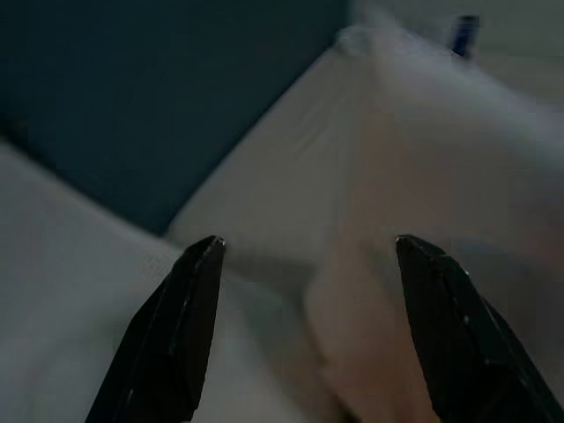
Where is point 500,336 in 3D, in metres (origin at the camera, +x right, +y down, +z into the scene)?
(0.042, 0.025, 0.070)

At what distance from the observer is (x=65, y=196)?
0.40 metres

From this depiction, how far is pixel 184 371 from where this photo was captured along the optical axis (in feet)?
0.23

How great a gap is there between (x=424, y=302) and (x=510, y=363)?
1.08 inches

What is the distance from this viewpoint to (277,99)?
2.692 feet

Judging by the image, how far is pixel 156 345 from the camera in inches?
2.77

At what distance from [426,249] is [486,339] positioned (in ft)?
0.10

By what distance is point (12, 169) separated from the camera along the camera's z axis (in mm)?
344

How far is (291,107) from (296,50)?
136 mm

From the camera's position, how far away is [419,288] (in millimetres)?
95

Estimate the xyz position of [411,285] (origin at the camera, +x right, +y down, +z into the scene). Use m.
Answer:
(0.036, 0.021, 0.102)

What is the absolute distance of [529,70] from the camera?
85.4 centimetres

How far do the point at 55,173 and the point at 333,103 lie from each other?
586 millimetres

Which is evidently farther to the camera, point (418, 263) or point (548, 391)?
point (418, 263)

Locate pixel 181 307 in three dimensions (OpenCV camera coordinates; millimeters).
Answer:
(-22, 21, 77)

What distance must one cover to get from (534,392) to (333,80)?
2.836ft

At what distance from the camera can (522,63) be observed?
874 millimetres

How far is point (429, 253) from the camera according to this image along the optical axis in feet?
0.30

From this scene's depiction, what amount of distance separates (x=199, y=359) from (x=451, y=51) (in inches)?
36.50
